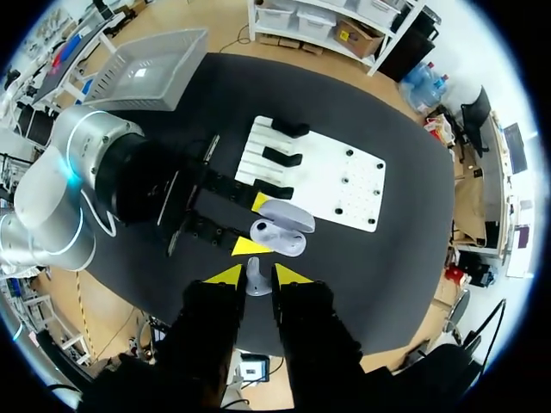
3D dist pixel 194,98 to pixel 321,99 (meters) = 0.284
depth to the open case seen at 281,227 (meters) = 0.153
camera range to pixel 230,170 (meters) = 0.328
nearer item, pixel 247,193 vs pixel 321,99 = pixel 247,193
